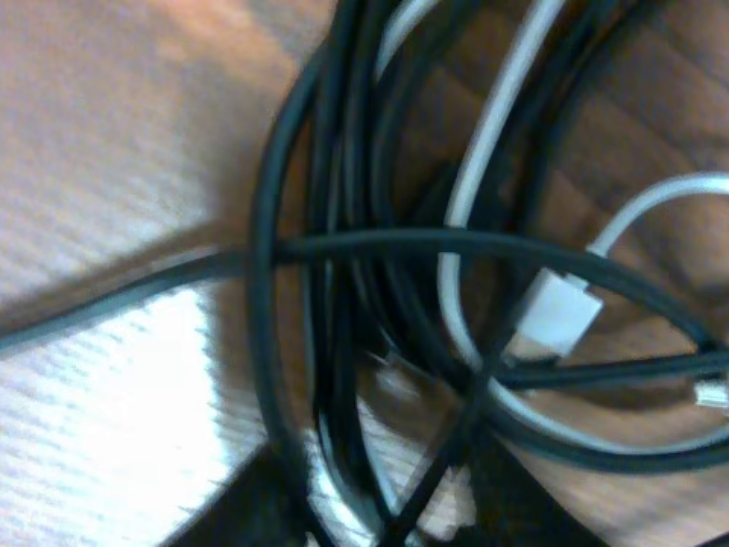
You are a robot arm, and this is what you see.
Guess how far the surface at (675, 523) is from the lens. Answer in centimetres. No need to be exact. Reply in plain English. Depth: 12 centimetres.
How much distance separates the camera from the surface at (705, 430) (centimetres)? No need to be exact. Reply in plain English. 11 centimetres or so.
Let me know the depth of the surface at (568, 362). Answer in centimetres. No need to be exact. Reply in plain English. Close to 11 centimetres.
Need the closer of the surface at (549, 411) and the surface at (356, 69) to the camera. Reply in plain English. The surface at (356, 69), it seems.
Can you tell if the surface at (713, 90) is more than 5 centimetres away from the camera? True or false? true
How far does the camera sit from the surface at (471, 269) (centimetres)? No need to be exact. Reply in plain English. Looks like 10 centimetres.
